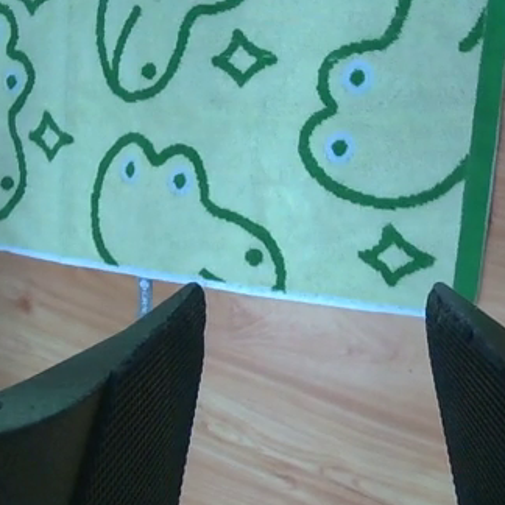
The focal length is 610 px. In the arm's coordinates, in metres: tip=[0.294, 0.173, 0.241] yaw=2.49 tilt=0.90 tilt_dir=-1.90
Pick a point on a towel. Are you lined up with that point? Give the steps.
Towel: pixel (256, 111)
Where the gripper would land if lowered vertically: (458, 245)
Offset right in the image ~ -0.132 m
Offset up in the image ~ 0.086 m
Image right, in the arm's axes = (cos(yaw), sin(yaw)) = (cos(2.49), sin(2.49)) = (-0.795, 0.606)
Image up, in the arm's axes = (-sin(yaw), cos(yaw)) = (-0.606, -0.795)
Move = offset right * image right + offset up * image up = -0.132 * (-0.795, 0.606) + 0.086 * (-0.606, -0.795) = (0.053, -0.148) m
New position = tip + move = (0.294, 0.173) + (0.053, -0.148) = (0.347, 0.025) m
Length of the move = sqrt(0.053**2 + (-0.148)**2) = 0.157 m
Lined up (within 0.02 m)? 0.157 >= 0.02, so no
